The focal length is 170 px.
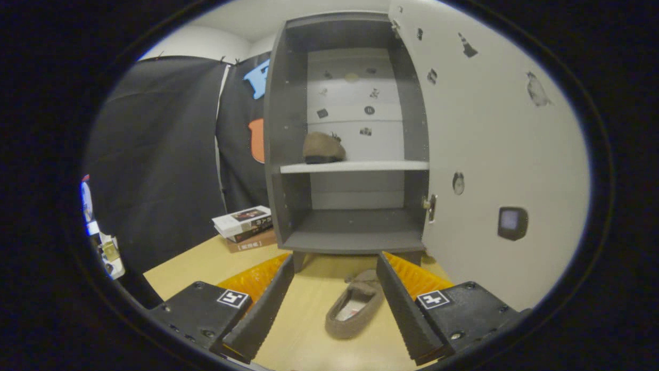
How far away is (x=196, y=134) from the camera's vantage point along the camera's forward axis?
2.437ft

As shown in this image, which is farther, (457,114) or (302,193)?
(302,193)

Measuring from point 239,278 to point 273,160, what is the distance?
31.0 centimetres

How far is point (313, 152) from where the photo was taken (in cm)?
39.2

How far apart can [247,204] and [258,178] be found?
18.4 cm

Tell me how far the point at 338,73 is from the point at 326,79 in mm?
59

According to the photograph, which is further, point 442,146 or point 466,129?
point 442,146

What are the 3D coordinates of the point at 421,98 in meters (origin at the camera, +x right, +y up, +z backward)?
(0.212, 0.236, -0.317)

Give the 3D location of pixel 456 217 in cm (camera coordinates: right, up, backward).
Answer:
(18.7, -5.1, -20.3)

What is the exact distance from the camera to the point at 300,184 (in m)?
0.520

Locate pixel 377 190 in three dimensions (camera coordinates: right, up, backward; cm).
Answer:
(16.5, -2.0, -58.8)

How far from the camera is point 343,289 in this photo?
33.8 cm

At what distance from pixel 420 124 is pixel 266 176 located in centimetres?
38.9

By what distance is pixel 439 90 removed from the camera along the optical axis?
0.693ft

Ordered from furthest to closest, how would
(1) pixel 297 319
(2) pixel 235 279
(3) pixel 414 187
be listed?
(3) pixel 414 187
(1) pixel 297 319
(2) pixel 235 279

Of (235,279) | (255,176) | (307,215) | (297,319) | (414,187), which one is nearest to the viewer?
(235,279)

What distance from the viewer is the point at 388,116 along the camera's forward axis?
0.561m

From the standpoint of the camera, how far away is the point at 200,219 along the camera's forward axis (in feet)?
2.476

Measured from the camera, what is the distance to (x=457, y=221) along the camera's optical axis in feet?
0.657

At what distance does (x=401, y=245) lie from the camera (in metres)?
0.323

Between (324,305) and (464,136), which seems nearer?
(464,136)

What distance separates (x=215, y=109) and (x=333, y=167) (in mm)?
1007

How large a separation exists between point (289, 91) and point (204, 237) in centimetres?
93.1
